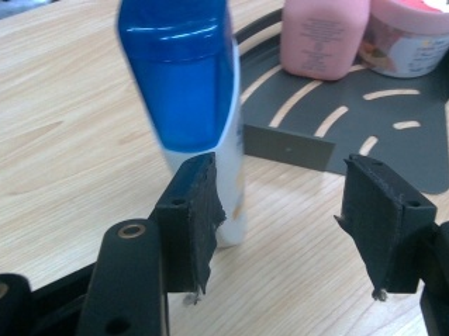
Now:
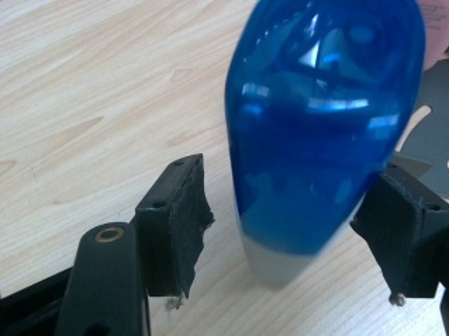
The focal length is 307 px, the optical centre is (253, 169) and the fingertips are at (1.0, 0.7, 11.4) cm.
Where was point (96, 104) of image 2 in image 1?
[57, 111]
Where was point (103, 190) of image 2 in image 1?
[58, 181]
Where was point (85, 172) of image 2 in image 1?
[42, 167]
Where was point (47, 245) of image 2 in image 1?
[1, 230]
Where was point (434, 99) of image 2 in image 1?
[350, 100]
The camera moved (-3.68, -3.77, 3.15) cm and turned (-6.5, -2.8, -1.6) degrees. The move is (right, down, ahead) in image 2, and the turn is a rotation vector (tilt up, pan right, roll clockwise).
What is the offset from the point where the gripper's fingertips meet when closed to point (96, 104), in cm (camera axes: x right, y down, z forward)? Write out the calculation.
Same point in image 1: (57, 111)
Lens distortion: small
With the camera's turn undone = (57, 111) rotated by (6.5, 2.8, 1.6) degrees = (74, 71)
Shift in y = 71 − 104 = -33 px
Pixels from centre = 71 − 169 = -98 px
Depth = (focal length × move down − pixels from centre × move ahead) / shift = (307 × (-3.77) − (-98) × 3.15) / (-33) = (-1157.39 − (-308.7)) / (-33) = -848.69 / (-33) = 25.7 cm
Right of the camera = (x − centre x) × depth / focal length = (96 − 253) × 25.7 / 307 = -13.1 cm
Down from the camera = (y − centre y) × depth / focal length = (104 − 169) × 25.7 / 307 = -5.4 cm
From the fingertips = (right, down, depth) − fingertips = (-13.1, -5.4, 25.7) − (1.0, 0.7, 11.4) = (-14.1, -6.1, 14.3) cm
If I closed now, would that point be between the fingertips? no
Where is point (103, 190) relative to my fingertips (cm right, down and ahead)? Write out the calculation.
Same point in image 1: (58, 181)
Lens distortion: small
With the camera's turn undone = (58, 181) rotated by (6.5, 2.8, 1.6) degrees = (78, 141)
Shift in y = 141 − 190 = -49 px
Pixels from centre = 141 − 169 = -28 px
Depth = (focal length × move down − pixels from centre × move ahead) / shift = (307 × (-3.77) − (-28) × 3.15) / (-49) = (-1157.39 − (-88.2)) / (-49) = -1069.19 / (-49) = 21.8 cm
Right of the camera = (x − centre x) × depth / focal length = (103 − 253) × 21.8 / 307 = -10.7 cm
Down from the camera = (y − centre y) × depth / focal length = (190 − 169) × 21.8 / 307 = 1.5 cm
From the fingertips = (right, down, depth) − fingertips = (-10.7, 1.5, 21.8) − (1.0, 0.7, 11.4) = (-11.7, 0.8, 10.4) cm
If I closed now, would that point be between the fingertips? no
